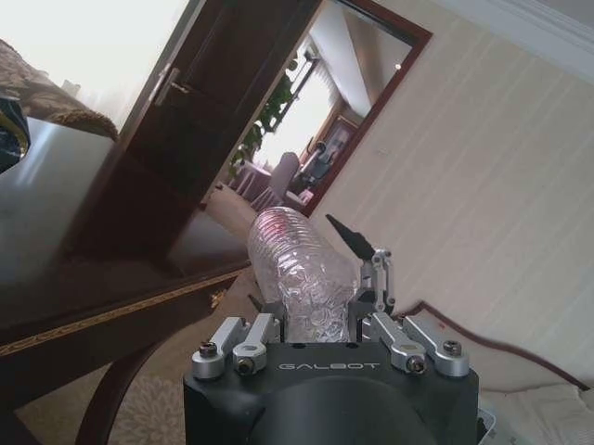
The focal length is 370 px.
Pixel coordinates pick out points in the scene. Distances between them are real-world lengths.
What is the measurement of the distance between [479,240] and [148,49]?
7.322 ft

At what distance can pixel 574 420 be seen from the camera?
185.2 centimetres

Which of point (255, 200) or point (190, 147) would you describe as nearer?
point (190, 147)

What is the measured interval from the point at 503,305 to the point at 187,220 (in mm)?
2143

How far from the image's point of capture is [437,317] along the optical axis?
228.0 centimetres

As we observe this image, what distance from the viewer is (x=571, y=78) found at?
2.076m

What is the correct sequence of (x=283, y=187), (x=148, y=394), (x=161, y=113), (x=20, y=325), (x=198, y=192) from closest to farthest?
(x=20, y=325)
(x=148, y=394)
(x=161, y=113)
(x=198, y=192)
(x=283, y=187)

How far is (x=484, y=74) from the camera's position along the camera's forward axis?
2.193 metres

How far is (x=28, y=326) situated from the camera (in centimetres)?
30.5

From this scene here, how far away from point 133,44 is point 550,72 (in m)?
2.414

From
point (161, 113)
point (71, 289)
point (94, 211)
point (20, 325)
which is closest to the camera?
point (20, 325)

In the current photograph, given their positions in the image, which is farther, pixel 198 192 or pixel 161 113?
pixel 198 192

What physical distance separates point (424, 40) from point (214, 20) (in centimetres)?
127.0

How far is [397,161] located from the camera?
2.321m

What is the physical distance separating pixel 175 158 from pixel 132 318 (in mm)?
2095

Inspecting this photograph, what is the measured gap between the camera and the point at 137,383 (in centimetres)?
129.7

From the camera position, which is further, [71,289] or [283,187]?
[283,187]

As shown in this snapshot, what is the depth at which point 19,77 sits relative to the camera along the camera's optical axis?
1.167 m

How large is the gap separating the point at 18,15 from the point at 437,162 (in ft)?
8.697

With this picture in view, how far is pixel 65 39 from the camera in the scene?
2451 millimetres

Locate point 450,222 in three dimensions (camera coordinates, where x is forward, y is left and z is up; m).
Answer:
(2.251, -0.943, 0.013)

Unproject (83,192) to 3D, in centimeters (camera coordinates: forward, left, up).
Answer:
(52.7, 31.3, 4.6)

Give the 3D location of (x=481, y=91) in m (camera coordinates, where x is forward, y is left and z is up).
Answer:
(2.199, -1.111, 0.806)
